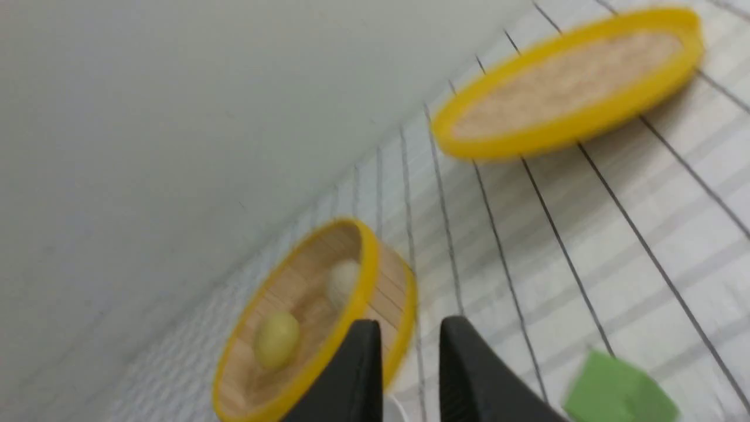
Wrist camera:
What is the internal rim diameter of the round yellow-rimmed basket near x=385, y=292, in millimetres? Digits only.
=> 208
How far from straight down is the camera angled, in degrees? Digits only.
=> 67
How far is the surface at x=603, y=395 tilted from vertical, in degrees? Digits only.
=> 85
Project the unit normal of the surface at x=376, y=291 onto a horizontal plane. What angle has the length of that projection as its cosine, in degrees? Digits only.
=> 4
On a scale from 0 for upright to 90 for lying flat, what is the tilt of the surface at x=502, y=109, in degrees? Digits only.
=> 68
